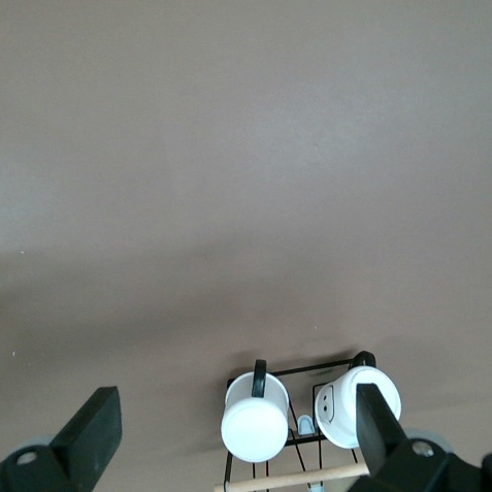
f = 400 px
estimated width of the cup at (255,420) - 3 in
